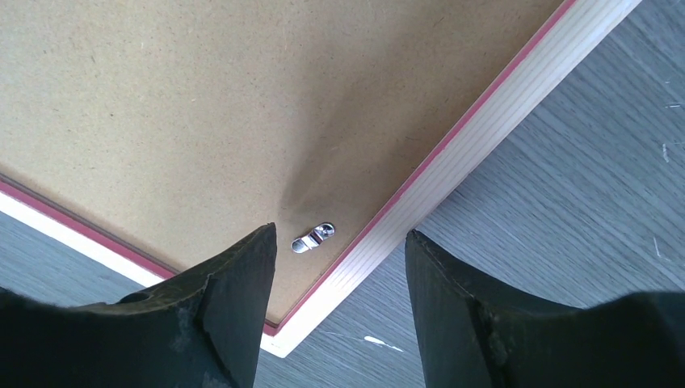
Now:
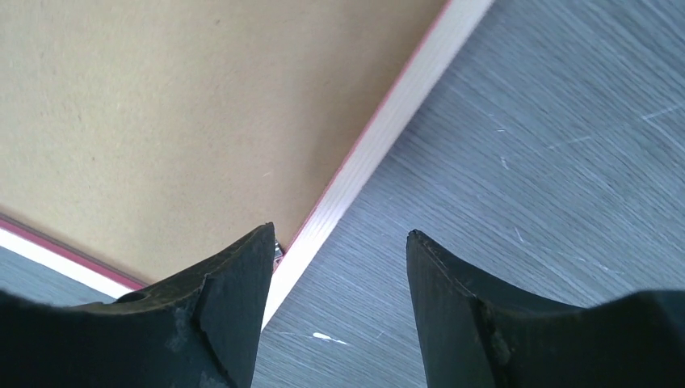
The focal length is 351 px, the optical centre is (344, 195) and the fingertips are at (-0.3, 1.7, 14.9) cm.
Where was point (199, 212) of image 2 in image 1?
[242, 191]
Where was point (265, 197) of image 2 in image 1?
[329, 179]
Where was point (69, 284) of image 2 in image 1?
[88, 260]
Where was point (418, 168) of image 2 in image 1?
[538, 152]
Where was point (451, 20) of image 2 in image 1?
out of view
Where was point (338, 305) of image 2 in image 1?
[399, 308]
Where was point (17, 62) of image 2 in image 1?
out of view
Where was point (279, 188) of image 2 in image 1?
[350, 168]
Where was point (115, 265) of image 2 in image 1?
[138, 245]
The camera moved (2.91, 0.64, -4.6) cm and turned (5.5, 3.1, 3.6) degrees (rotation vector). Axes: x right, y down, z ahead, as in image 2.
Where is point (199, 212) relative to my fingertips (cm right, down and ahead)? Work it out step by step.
Match in image 1: (242, 191)
Lens distortion: small
Without the rotation = (242, 191) rotated by (-5.5, -3.1, -3.6) degrees = (222, 232)
Shift in x = 222 - 199 = 23 px
Pixels from centre = 222 - 344 = -122 px
Depth = (focal length * move right - pixels from centre * move ahead) / shift = (351 * 2.91 - (-122) * (-4.6)) / 23 = (1021.41 - 561.2) / 23 = 460.21 / 23 = 20.0 cm
Right of the camera = (x - centre x) * depth / focal length = (199 - 344) * 20.0 / 351 = -8.3 cm
Down from the camera = (y - centre y) * depth / focal length = (212 - 195) * 20.0 / 351 = 1.0 cm
Offset = (right, down, depth) - fingertips = (-8.3, 1.0, 20.0) - (-0.3, 1.7, 14.9) = (-8.0, -0.7, 5.1) cm
Between the fingers? no
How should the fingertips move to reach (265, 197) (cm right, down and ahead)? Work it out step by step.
Match in image 1: (329, 179)
Lens distortion: small
Without the rotation = (329, 179) rotated by (-5.5, -3.1, -3.6) degrees = (310, 214)
Shift in x = 310 - 265 = 45 px
Pixels from centre = 310 - 344 = -34 px
Depth = (focal length * move right - pixels from centre * move ahead) / shift = (351 * 2.91 - (-34) * (-4.6)) / 45 = (1021.41 - 156.4) / 45 = 865.01 / 45 = 19.2 cm
Right of the camera = (x - centre x) * depth / focal length = (265 - 344) * 19.2 / 351 = -4.3 cm
Down from the camera = (y - centre y) * depth / focal length = (197 - 195) * 19.2 / 351 = 0.1 cm
Offset = (right, down, depth) - fingertips = (-4.3, 0.1, 19.2) - (-0.3, 1.7, 14.9) = (-4.0, -1.6, 4.3) cm
Between the fingers? no
